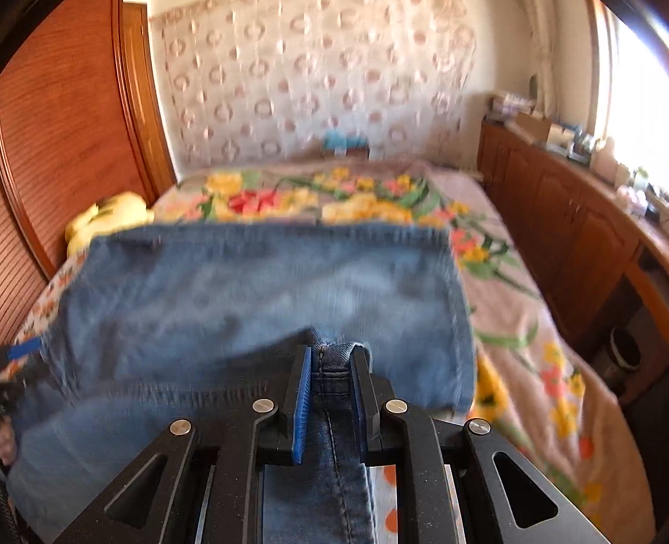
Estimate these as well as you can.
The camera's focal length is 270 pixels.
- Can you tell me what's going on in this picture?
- A black two-fingered gripper is holding a piece of blue denim over a bed with a flowery cover, in a bedroom with wooden cabinets along the right side.
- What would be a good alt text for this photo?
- Robot gripper handling denim clothing on a floral bed.
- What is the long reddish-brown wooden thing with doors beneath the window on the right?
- A wooden cabinet
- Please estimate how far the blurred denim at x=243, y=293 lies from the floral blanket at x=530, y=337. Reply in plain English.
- My estimate is 60.6 centimetres.
